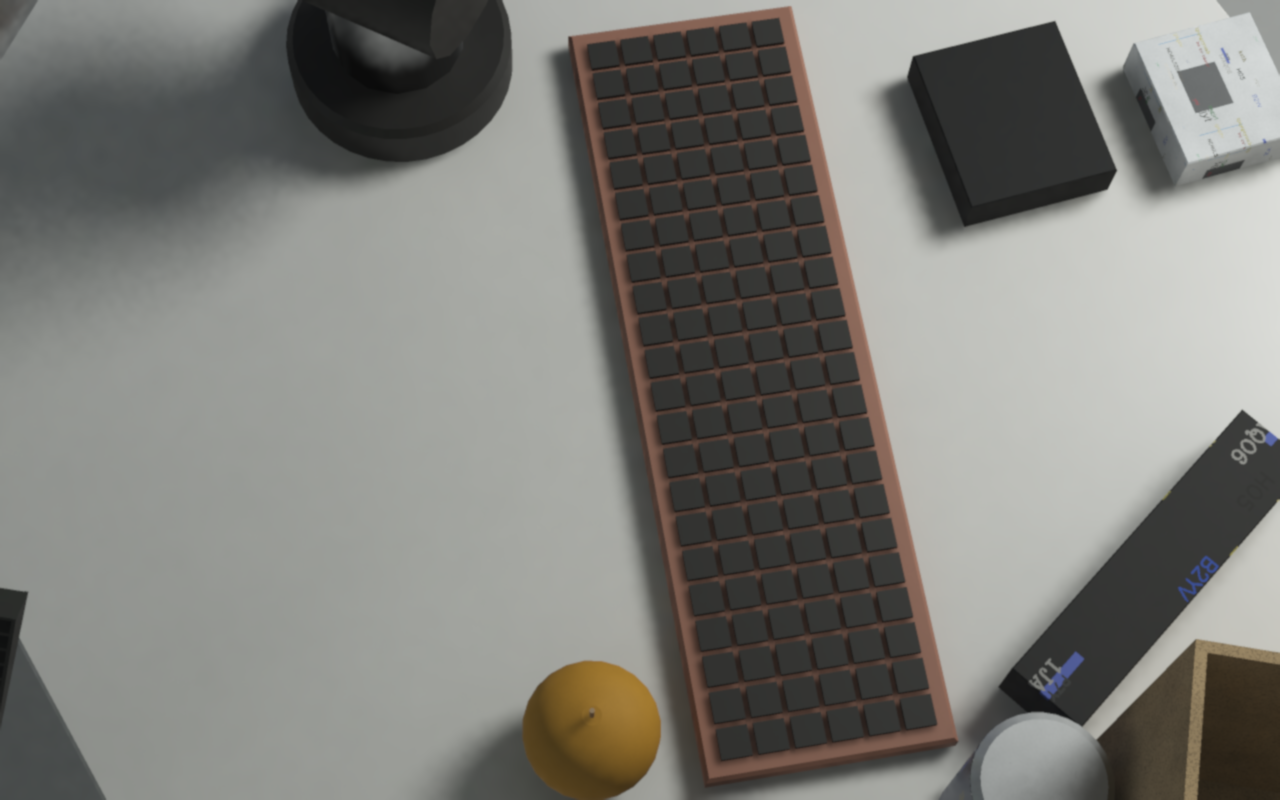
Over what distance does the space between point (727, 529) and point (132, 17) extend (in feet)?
1.505

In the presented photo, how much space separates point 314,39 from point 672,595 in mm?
371

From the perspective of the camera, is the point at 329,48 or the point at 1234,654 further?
the point at 329,48

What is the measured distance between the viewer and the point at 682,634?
3.724 ft

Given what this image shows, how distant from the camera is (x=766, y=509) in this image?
1.158 meters

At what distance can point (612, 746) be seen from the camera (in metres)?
1.067

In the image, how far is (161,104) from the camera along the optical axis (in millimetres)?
1254

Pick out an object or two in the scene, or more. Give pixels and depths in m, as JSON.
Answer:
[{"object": "box", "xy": [1151, 576], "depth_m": 1.126}]

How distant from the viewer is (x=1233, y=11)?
227.4 cm

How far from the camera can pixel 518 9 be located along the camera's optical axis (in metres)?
1.282

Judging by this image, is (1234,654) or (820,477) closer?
(1234,654)

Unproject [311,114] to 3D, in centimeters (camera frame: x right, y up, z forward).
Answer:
(-18.3, 15.9, 123.6)

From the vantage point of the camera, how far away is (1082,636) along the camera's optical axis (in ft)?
3.655

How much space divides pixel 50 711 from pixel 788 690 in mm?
1054

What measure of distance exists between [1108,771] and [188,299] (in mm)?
550

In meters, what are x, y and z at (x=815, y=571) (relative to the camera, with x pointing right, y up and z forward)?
(0.091, -0.089, 1.146)

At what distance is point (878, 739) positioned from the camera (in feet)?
3.668
